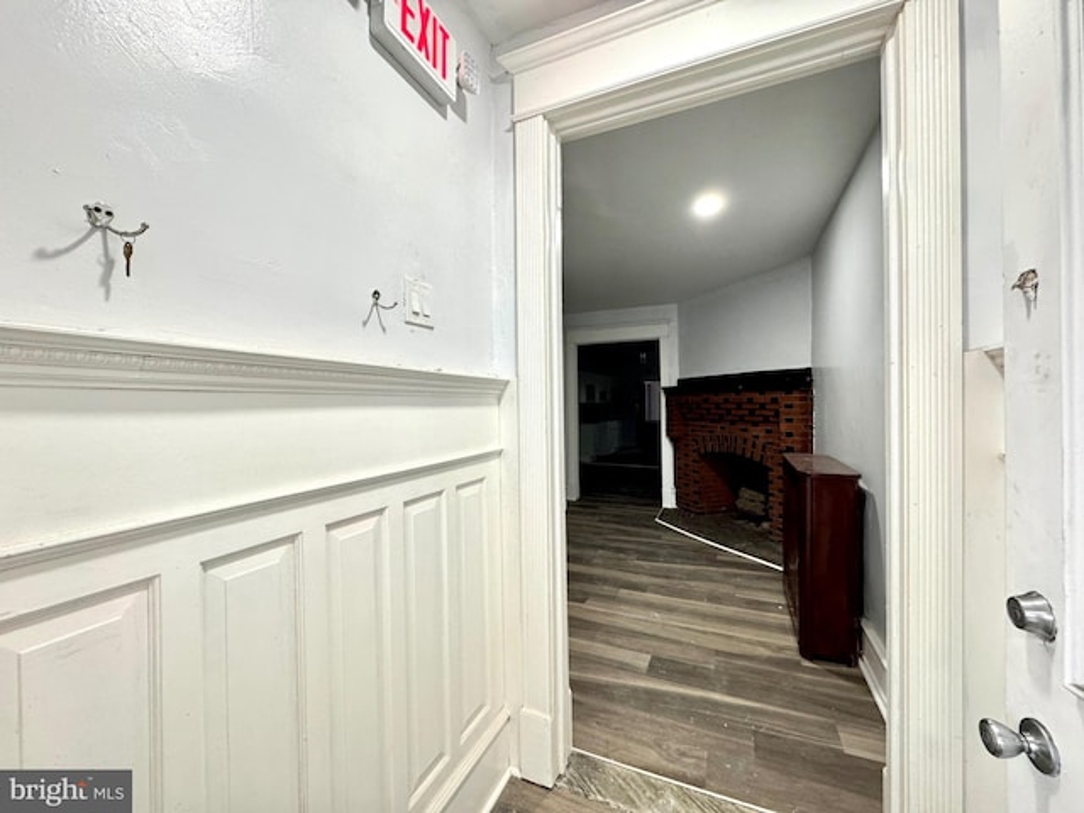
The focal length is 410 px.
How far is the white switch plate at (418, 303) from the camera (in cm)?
102.5
